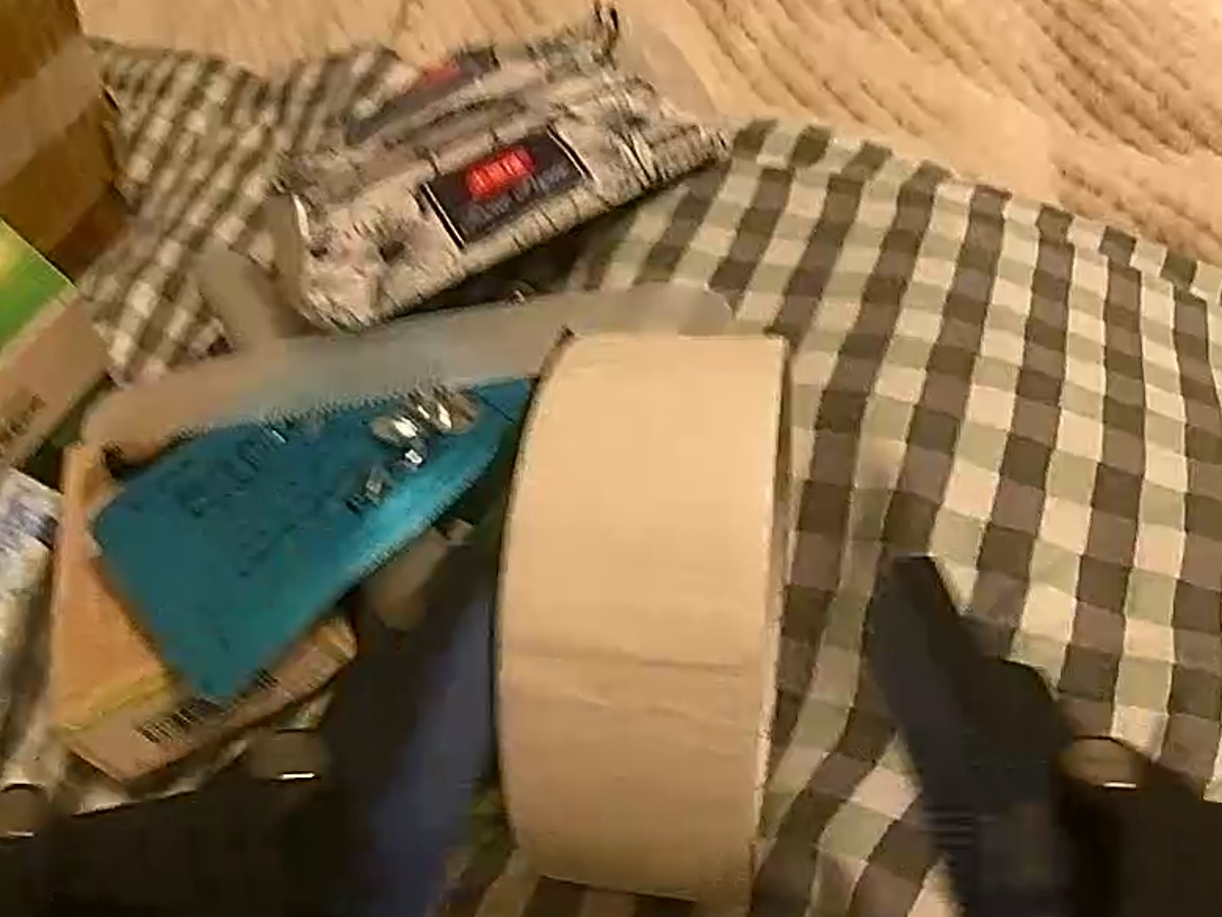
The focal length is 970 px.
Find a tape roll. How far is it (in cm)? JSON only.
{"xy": [639, 585], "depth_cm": 10.3}
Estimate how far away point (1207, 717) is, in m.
0.127
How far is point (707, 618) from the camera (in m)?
0.101
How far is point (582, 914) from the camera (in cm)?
13.9
